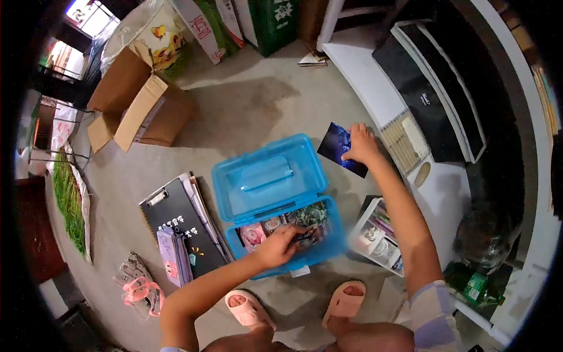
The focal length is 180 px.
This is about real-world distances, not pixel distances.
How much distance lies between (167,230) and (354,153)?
1.779 ft

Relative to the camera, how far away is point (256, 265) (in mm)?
337

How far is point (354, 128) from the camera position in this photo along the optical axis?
435 mm

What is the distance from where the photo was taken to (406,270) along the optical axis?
241 millimetres

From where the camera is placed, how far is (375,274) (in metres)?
0.51

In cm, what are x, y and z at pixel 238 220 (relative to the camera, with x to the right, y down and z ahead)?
(-12.0, 10.2, 38.7)

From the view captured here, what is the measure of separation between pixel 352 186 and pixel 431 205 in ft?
0.81

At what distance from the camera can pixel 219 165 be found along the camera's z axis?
430 mm

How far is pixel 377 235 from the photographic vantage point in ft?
1.33

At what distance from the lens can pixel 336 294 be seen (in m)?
0.47

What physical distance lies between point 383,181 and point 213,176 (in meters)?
0.39

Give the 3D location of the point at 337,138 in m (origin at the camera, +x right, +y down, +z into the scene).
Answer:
(0.126, -0.100, 0.473)

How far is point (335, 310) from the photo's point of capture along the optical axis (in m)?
0.46

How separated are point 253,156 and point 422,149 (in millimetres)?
456

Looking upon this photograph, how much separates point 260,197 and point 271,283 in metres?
0.29

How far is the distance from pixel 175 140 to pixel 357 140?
20.40 inches

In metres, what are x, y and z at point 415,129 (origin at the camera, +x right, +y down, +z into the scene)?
(0.332, -0.123, 0.390)

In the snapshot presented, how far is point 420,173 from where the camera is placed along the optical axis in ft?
1.31
